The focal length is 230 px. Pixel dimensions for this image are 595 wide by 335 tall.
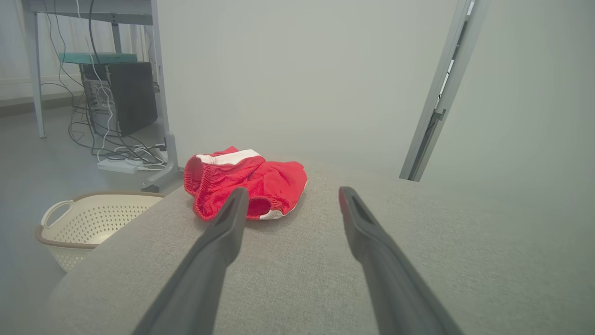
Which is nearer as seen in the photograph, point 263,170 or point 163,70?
point 263,170

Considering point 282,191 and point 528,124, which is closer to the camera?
point 282,191

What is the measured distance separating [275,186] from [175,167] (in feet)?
2.980

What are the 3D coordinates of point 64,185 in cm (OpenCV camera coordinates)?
(-111.4, 4.3, 104.6)

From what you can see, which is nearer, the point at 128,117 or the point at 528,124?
the point at 528,124

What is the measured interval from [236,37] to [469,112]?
76.8cm

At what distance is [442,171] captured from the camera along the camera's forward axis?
0.749 metres

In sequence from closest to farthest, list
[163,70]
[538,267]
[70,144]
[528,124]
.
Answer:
[538,267] < [528,124] < [163,70] < [70,144]

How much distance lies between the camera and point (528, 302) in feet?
0.763

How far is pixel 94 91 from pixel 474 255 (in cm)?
179.8

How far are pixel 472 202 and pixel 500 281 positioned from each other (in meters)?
0.213

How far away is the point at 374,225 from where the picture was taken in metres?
0.080

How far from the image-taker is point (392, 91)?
0.693 m

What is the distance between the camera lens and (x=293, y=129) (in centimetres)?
82.5

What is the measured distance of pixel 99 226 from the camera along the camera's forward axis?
2.405 ft

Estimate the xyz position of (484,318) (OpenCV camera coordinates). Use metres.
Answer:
(0.185, 0.140, 0.214)

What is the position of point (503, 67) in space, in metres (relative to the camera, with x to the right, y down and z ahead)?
(0.567, -0.300, 0.599)

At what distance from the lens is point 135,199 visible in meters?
0.763

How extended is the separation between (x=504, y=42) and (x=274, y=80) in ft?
2.177

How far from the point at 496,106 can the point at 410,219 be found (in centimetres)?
56.4

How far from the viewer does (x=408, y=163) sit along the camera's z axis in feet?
2.506

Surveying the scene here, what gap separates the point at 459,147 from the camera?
70.5 cm

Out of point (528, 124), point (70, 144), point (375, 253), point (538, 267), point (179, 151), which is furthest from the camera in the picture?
point (70, 144)
